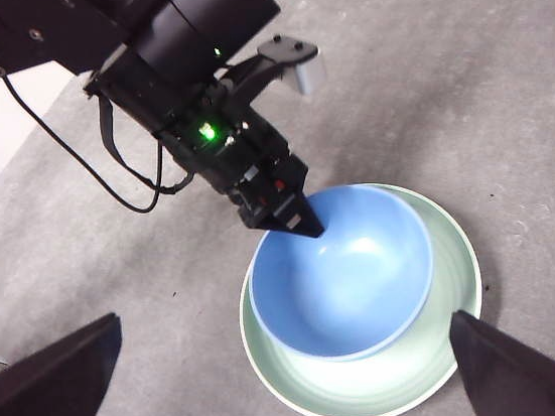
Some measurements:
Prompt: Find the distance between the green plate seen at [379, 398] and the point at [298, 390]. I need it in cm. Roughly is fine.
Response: 7

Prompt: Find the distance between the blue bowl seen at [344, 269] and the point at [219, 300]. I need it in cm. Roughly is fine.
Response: 14

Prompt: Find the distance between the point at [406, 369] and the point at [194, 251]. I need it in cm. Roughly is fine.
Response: 25

